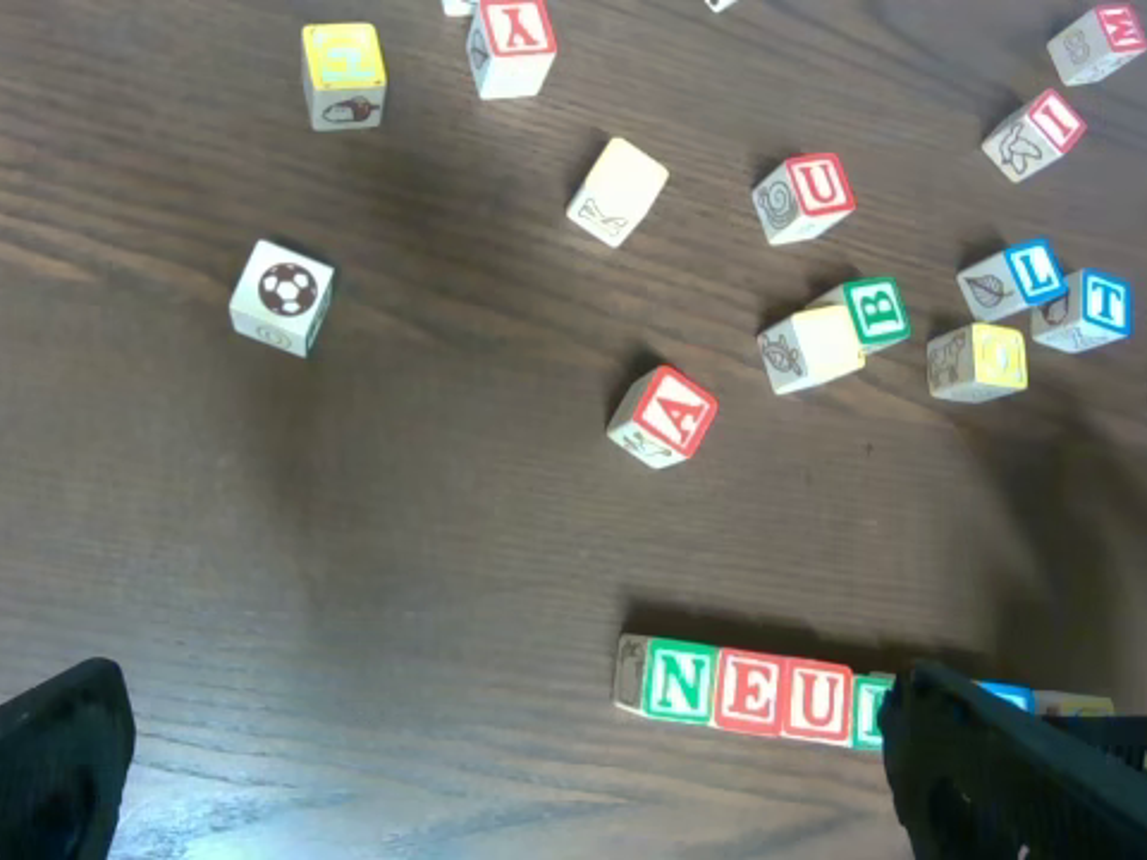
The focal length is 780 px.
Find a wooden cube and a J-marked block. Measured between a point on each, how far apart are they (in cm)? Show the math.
Wooden cube: at (1038, 132), depth ≈ 40.5 cm
J-marked block: at (608, 206), depth ≈ 33.9 cm
Offset in the image plane ≈ 24.4 cm
Depth offset = 40.5 − 33.9 = 6.6 cm
Straight-line distance = √(offset in the image plane² + depth offset²) = √(24.4² + 6.6²) = 25.3 cm
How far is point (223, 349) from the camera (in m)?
0.31
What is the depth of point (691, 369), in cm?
35.9
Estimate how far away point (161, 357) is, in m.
0.30
